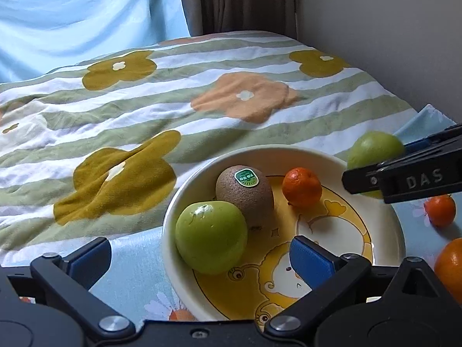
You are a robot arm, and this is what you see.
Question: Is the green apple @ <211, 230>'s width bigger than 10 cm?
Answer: no

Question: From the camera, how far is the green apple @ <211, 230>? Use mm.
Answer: 202 mm

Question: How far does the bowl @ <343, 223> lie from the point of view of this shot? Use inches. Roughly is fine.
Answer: 10 in

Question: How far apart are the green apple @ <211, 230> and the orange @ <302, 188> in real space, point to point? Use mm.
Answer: 97 mm

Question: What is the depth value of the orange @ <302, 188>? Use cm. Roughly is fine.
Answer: 25 cm

